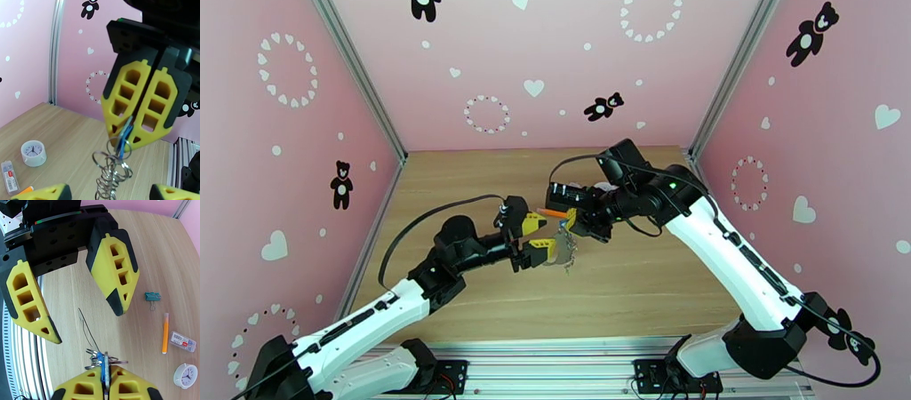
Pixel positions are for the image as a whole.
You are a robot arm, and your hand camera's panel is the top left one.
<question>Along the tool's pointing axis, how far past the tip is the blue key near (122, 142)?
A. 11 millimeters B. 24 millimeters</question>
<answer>B</answer>
